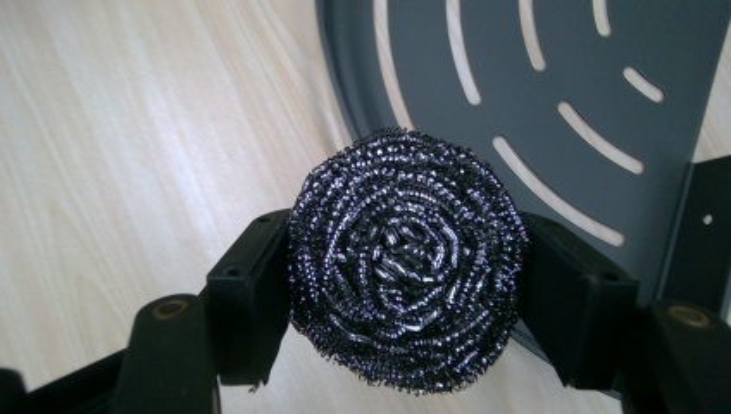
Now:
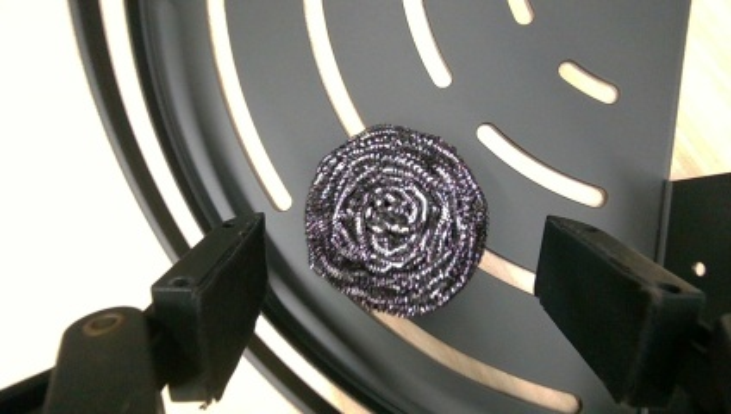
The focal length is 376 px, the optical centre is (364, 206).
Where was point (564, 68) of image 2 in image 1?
[627, 71]
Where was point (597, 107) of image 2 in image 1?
[648, 104]
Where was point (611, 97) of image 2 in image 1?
[658, 98]
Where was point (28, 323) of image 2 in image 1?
[194, 195]
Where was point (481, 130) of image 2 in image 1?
[561, 105]
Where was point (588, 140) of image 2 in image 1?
[638, 126]
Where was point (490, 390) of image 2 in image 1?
hidden
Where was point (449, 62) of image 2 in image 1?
[545, 53]
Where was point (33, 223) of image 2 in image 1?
[212, 119]
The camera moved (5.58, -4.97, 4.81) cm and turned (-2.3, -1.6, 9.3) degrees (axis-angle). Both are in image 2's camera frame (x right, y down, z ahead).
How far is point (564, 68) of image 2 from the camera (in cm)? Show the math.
Same point in image 1: (627, 71)
Lens distortion: small
With the camera's turn undone = (627, 71) rotated by (2.3, 1.6, -9.3) degrees = (620, 7)
Disparity in y = 7 − 68 = -61 px
Pixels from centre = 7 − 206 = -199 px
Depth = (focal length × move down − pixels from centre × move ahead) ÷ disparity = (376 × (-4.97) − (-199) × 4.81) ÷ (-61) = (-1868.72 − (-957.19)) ÷ (-61) = -911.53 ÷ (-61) = 14.9 cm
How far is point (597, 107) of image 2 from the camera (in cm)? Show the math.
Same point in image 1: (648, 104)
Lens distortion: small
With the camera's turn undone = (648, 104) rotated by (2.3, 1.6, -9.3) degrees = (647, 38)
Disparity in y = 38 − 107 = -69 px
Pixels from centre = 38 − 206 = -168 px
Depth = (focal length × move down − pixels from centre × move ahead) ÷ disparity = (376 × (-4.97) − (-168) × 4.81) ÷ (-69) = (-1868.72 − (-808.08)) ÷ (-69) = -1060.64 ÷ (-69) = 15.4 cm
